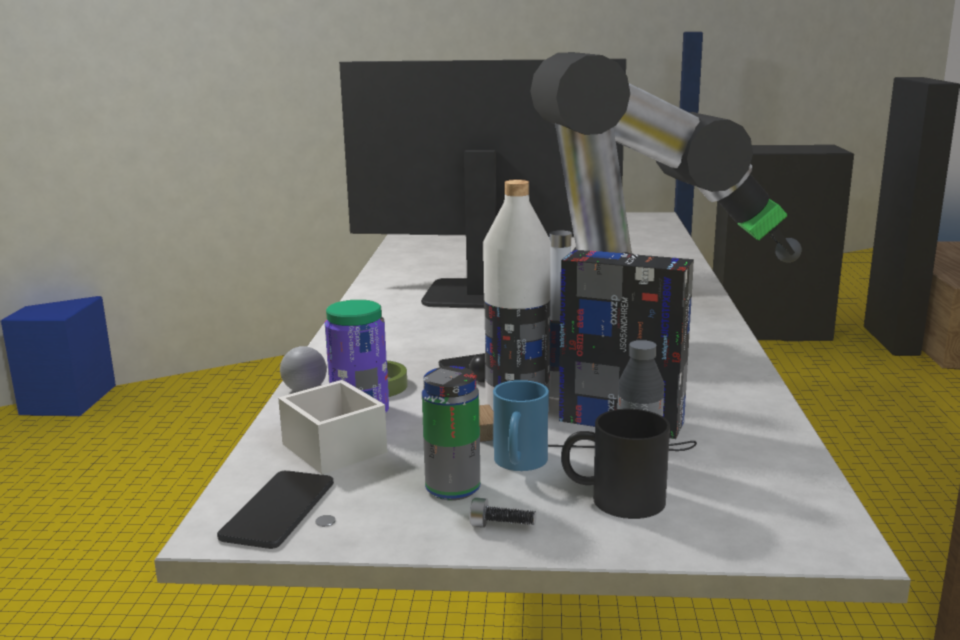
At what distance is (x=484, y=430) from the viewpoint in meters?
1.163

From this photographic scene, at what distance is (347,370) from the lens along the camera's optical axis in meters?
1.198

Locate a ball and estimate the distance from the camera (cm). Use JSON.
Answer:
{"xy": [303, 369], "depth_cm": 129.3}

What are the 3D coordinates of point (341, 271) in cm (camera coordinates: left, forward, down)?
(58.7, 389.5, -20.6)

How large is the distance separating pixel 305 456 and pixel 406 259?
3.193 feet

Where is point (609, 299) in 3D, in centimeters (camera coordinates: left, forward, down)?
(-16.1, 114.2, -2.5)

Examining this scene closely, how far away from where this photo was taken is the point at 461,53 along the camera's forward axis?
12.728 ft

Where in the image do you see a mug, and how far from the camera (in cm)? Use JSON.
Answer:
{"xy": [520, 425], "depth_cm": 107.3}

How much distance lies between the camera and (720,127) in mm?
1361

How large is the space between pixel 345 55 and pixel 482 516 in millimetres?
3020

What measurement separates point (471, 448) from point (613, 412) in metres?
0.163

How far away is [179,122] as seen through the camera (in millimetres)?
3427

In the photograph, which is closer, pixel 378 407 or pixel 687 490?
pixel 687 490

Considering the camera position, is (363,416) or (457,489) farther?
(363,416)

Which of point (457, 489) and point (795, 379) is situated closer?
point (457, 489)

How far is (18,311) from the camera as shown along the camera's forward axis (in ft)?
10.795

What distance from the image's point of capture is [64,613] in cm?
221.0

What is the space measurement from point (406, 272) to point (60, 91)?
1.958m

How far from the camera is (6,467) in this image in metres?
2.939
